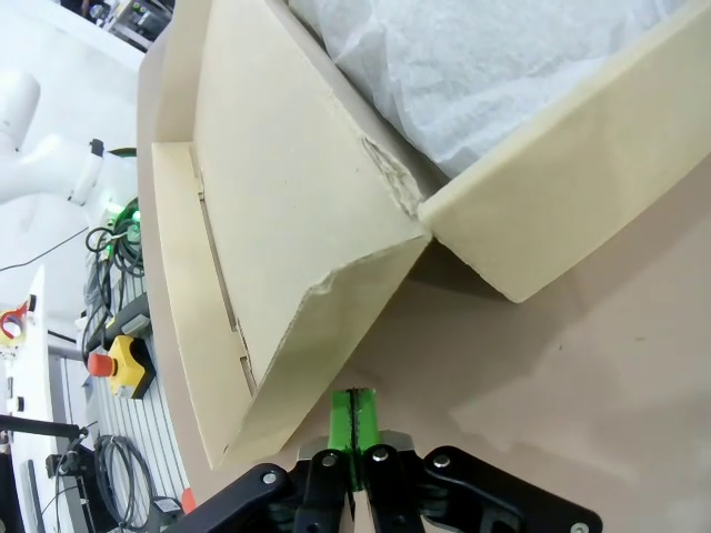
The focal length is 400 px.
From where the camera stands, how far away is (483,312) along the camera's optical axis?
0.641 ft

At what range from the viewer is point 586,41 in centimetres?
9.4

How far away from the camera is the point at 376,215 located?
105 mm

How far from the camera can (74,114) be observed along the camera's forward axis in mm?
1278

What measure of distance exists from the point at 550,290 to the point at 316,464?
0.14 meters

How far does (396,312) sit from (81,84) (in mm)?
1700

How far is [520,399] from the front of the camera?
0.575 feet

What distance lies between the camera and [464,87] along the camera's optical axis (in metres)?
0.13

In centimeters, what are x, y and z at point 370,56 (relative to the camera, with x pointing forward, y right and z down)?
(17.1, 0.7, -10.3)

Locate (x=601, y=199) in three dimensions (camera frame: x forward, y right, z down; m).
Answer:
(0.120, 0.085, -0.026)

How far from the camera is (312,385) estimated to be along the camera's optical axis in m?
0.14

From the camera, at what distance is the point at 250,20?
188 mm

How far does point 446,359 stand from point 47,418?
2.881 ft

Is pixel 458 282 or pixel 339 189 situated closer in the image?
pixel 339 189

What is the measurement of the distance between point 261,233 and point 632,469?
216 mm

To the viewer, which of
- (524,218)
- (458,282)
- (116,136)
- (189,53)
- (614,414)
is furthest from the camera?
(116,136)

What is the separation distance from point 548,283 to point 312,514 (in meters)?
0.15

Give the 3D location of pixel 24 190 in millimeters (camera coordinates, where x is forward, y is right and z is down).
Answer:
(505, -554, -141)

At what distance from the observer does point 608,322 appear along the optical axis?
0.16 metres

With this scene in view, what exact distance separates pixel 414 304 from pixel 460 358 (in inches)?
1.54

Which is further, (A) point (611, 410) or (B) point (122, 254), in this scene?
(B) point (122, 254)

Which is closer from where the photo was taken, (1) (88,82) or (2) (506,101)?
(2) (506,101)

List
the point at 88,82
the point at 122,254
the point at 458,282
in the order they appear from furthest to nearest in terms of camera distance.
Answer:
the point at 88,82 → the point at 122,254 → the point at 458,282
